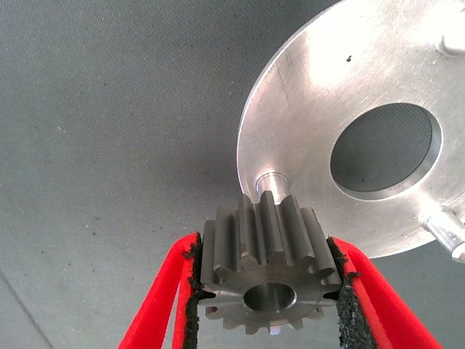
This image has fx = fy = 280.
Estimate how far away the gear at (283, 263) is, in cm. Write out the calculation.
Physical size ≈ 3.6 cm
Opposite edges: (202, 259), (335, 267)
Size in pixels = sqrt((335 - 202)^2 + (267 - 259)^2) = 133 px
Depth = focal length * physical size / size in pixels = 280 * 3.6 / 133 = 7.6 cm
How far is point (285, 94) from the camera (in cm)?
11.6
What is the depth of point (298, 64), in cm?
11.0
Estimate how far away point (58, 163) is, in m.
0.14
